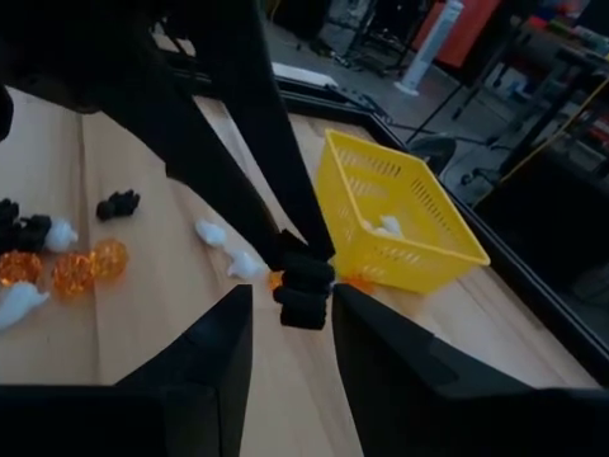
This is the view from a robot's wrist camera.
1. Where's the yellow bin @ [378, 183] relative to the claw, left or right?
right
2. With 20 cm more along my pointing direction, would I still be short of the yellow bin?
Yes.
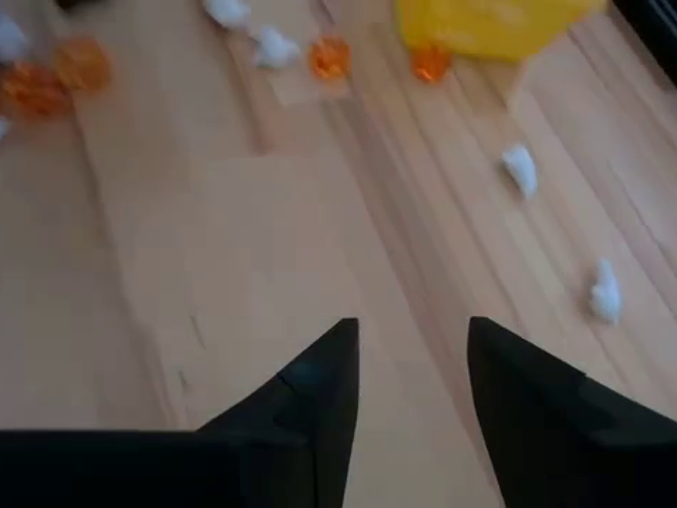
3. Where's the yellow bin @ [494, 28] relative to the claw, left or right?
right
4. With 50 cm more along my pointing direction, would I still be short of the yellow bin?
No.
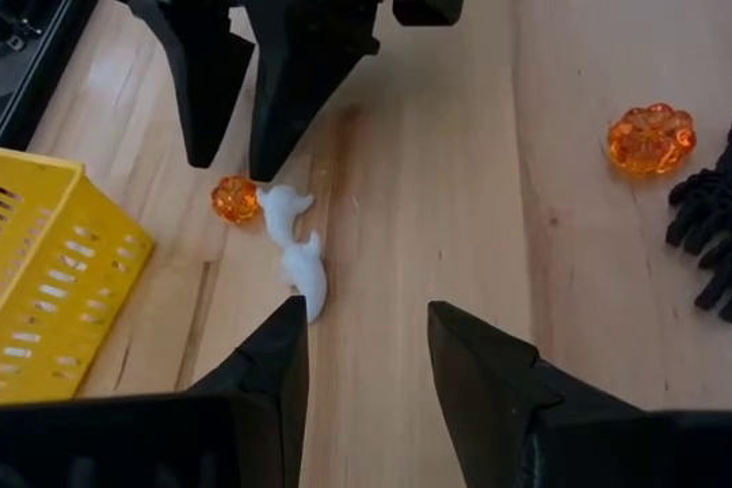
5. Where's the yellow bin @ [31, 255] relative to the claw, left or right?
left
6. With 4 cm more along my pointing direction, would I still be short of the yellow bin?
Yes.
